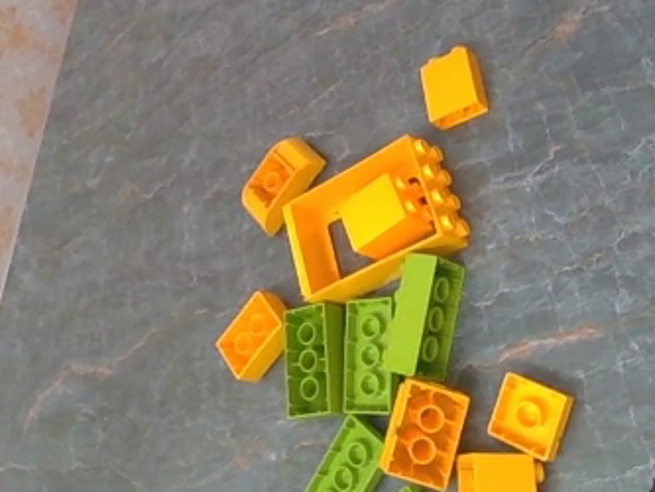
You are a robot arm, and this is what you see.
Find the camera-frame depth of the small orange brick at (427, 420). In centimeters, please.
Around 39.2 cm
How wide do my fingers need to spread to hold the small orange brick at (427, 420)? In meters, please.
Around 0.036 m
